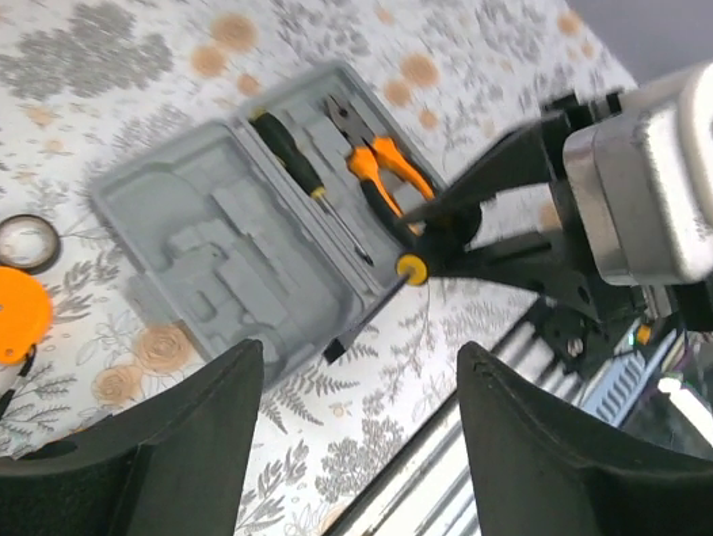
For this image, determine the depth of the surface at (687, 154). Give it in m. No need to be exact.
Roughly 0.11 m from the viewpoint.
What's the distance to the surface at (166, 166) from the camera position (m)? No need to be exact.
Somewhere near 0.41 m.
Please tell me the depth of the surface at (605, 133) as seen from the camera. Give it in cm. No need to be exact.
Roughly 12 cm from the viewpoint.
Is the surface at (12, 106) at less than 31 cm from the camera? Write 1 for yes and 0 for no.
0
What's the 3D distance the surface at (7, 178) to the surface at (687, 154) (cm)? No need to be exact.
They're about 43 cm apart.
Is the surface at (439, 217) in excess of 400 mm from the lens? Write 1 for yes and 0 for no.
0
